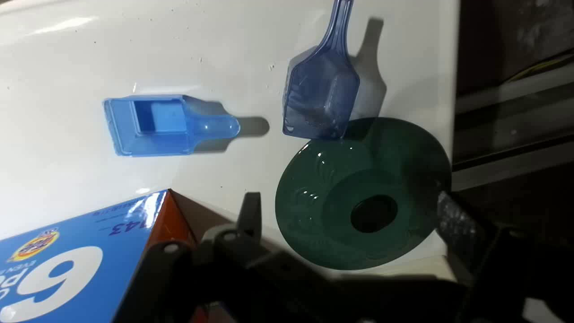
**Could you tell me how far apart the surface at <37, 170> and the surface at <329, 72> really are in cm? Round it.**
36 centimeters

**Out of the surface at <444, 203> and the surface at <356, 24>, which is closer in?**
The surface at <444, 203>

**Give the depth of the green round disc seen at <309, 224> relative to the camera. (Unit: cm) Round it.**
46 centimeters

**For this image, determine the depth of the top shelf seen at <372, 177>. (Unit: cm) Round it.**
I don't see the top shelf anywhere in the frame.

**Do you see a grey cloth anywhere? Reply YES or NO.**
NO

